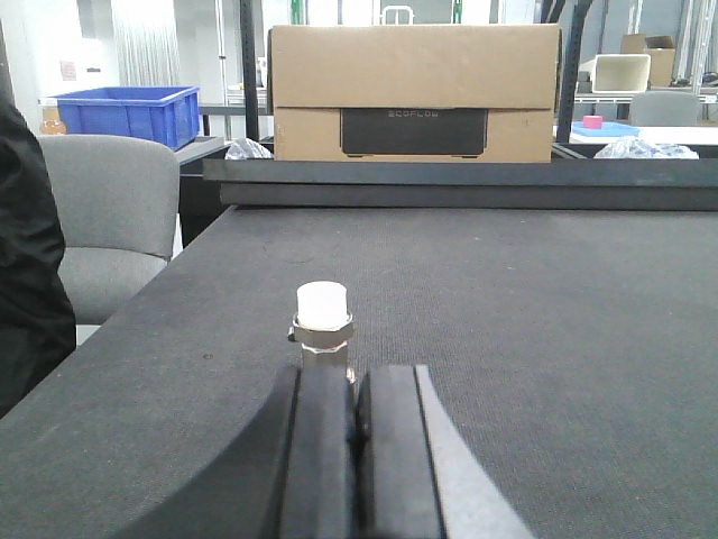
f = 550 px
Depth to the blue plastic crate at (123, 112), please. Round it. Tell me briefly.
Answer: Its depth is about 1.36m.
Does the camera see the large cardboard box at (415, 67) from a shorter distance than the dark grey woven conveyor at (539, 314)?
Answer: no
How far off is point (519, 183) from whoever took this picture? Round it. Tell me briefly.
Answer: That's 0.89m.
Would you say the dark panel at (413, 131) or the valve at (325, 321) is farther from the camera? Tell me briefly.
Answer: The more distant is the dark panel.
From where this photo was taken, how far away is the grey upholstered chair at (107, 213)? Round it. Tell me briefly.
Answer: Looks like 1.12m.
